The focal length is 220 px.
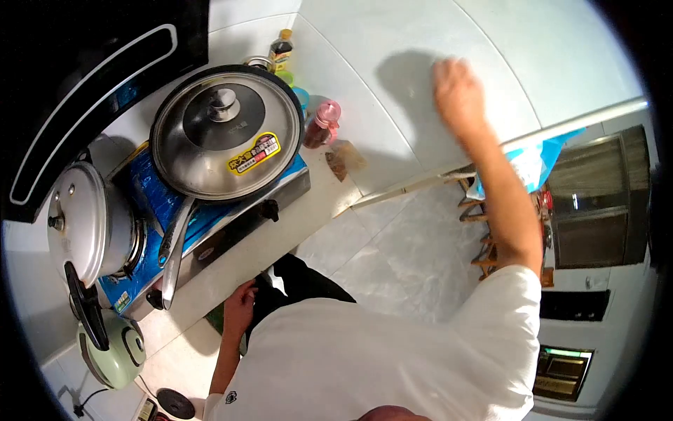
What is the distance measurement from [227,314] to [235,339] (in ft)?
0.22

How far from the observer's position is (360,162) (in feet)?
1.99

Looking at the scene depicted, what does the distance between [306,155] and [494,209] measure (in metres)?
0.57

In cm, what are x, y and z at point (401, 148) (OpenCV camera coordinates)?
(15.9, -16.5, 48.4)

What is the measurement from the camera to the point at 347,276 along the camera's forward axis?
1.48 m

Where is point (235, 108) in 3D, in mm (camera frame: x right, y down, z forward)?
(-184, -199, 328)

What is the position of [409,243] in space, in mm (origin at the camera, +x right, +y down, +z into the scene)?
(612, 211, 1695)

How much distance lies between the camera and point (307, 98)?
0.59 m

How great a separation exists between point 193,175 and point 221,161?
70 millimetres

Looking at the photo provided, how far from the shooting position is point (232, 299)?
45.1 centimetres

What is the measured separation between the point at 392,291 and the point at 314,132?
1.41m

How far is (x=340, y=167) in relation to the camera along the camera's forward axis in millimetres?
691

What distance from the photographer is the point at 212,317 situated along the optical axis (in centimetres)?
51.7

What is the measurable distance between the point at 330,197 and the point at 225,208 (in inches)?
13.41

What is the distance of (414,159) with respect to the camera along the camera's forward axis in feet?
1.56

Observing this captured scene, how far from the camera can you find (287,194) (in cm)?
57.7

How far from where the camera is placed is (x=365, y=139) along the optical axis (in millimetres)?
577

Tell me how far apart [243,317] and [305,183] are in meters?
0.39
